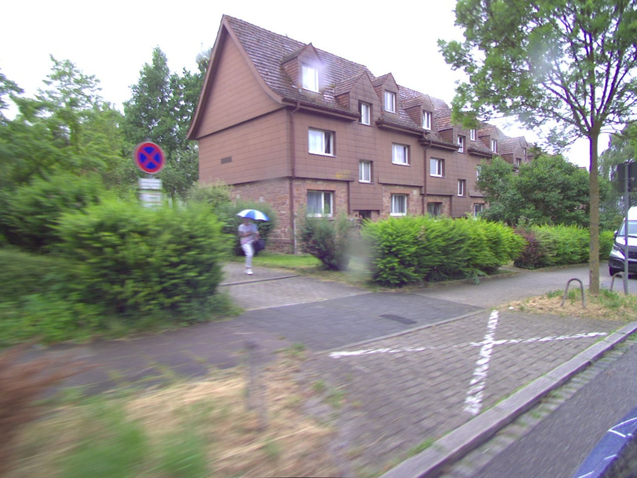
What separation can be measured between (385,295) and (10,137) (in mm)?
12330

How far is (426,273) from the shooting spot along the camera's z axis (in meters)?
10.8

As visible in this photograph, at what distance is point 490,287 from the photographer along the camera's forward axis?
1014 centimetres

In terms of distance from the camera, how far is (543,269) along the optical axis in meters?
15.0

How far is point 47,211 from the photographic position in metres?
6.52

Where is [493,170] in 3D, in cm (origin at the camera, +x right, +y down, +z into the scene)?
(981, -371, 2256)

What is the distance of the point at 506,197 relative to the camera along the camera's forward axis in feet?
70.5

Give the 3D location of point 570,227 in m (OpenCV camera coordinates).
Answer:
(11.31, -0.51, 18.21)

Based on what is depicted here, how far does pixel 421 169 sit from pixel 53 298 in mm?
20687

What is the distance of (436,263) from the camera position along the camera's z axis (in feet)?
33.2

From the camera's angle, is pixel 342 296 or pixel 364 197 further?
pixel 364 197

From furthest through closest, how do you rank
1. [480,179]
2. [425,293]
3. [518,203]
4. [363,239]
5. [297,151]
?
[480,179] > [518,203] > [297,151] > [363,239] > [425,293]

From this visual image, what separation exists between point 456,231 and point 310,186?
8.27 metres

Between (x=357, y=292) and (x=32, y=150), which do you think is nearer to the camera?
(x=357, y=292)

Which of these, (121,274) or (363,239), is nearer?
(121,274)

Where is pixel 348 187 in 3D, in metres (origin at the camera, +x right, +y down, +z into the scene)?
(1.44, -2.39, 18.94)

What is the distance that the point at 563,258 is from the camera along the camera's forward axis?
1708cm

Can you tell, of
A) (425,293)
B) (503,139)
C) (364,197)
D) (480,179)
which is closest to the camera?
(425,293)

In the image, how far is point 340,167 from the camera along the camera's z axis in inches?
721

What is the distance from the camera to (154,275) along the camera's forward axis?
5.38 metres

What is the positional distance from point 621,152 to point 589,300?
185ft

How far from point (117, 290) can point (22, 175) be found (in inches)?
421

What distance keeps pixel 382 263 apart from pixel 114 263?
5.76 meters
